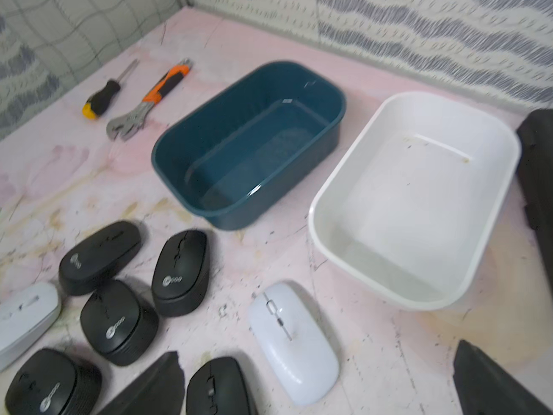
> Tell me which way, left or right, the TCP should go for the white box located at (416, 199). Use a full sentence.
From the hand's current position, the white box located at (416, 199) is to the right.
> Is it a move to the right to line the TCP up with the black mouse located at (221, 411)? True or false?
false
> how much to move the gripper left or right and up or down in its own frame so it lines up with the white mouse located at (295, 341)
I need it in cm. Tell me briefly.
You'd move 2.2 centimetres left and 14.7 centimetres down.
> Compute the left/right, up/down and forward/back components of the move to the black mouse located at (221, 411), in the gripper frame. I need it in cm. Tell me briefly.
Go 8.5 centimetres left, 18.0 centimetres down and 8.5 centimetres forward.
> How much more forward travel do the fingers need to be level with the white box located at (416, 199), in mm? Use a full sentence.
To be level with the white box located at (416, 199), the gripper must still advance 260 millimetres.
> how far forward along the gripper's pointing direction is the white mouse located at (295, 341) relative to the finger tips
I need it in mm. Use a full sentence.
Along the gripper's pointing direction, the white mouse located at (295, 341) lies ahead of the fingertips by 127 millimetres.
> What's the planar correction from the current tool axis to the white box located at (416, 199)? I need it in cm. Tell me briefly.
The gripper should go 12.3 centimetres right and 7.0 centimetres down.
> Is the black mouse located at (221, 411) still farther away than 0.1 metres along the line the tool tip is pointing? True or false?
false
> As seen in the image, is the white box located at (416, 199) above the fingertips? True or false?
True.
